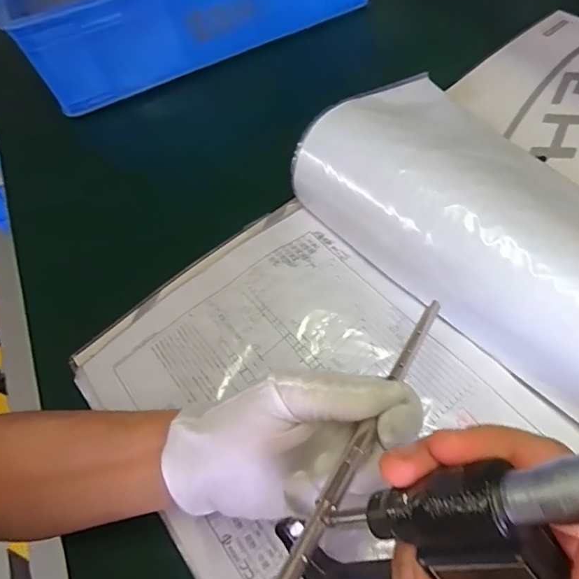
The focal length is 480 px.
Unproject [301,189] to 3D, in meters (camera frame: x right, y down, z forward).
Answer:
(0.013, -0.083, 0.394)

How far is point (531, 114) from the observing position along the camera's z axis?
42.7 cm

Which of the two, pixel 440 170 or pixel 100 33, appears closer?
pixel 440 170

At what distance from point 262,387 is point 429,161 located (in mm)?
193

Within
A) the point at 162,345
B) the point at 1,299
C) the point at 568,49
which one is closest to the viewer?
the point at 162,345

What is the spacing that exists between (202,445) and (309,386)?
0.06 m

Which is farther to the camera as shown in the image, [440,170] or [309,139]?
[309,139]

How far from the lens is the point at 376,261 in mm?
364

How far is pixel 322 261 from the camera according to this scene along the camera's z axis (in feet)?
1.24

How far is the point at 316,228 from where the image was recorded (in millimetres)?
398

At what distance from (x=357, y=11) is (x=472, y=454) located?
598mm

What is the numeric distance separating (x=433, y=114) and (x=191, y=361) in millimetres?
264

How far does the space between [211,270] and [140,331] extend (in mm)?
67

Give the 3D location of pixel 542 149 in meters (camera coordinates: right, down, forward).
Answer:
(0.233, -0.129, 0.405)

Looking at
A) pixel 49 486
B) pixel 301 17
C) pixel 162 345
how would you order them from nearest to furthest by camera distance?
pixel 49 486
pixel 162 345
pixel 301 17

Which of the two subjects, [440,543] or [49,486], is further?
[49,486]

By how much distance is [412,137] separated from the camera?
1.104ft

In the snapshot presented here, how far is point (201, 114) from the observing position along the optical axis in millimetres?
618

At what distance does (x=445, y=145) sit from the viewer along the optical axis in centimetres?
33.2

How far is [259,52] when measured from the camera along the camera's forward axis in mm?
586

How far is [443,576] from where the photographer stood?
6.00 inches

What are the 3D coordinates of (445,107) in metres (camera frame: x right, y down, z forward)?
(0.131, -0.152, 0.379)
